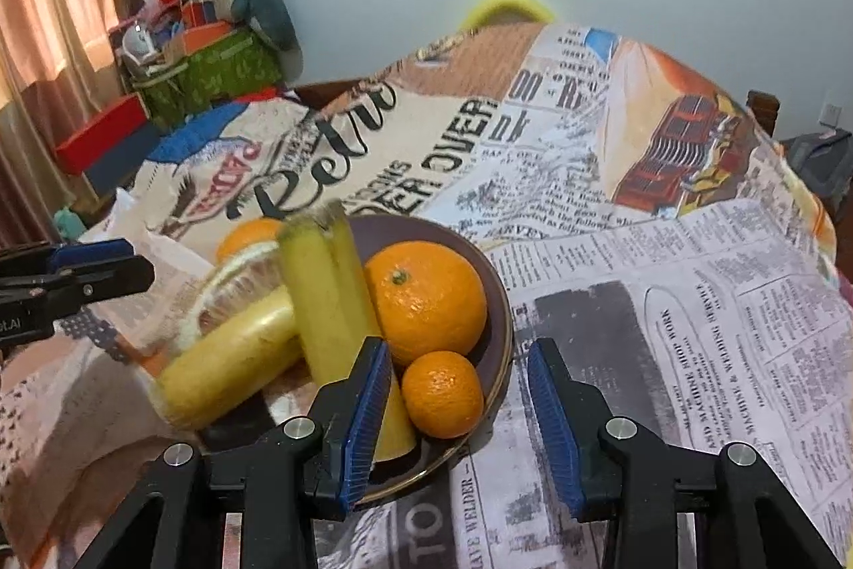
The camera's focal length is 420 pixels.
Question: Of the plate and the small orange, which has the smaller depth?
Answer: the small orange

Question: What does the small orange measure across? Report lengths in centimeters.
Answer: 3.1 cm

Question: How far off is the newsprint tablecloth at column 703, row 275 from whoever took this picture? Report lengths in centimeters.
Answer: 22.8 cm

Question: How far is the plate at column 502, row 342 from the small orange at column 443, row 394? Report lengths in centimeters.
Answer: 5.4 cm

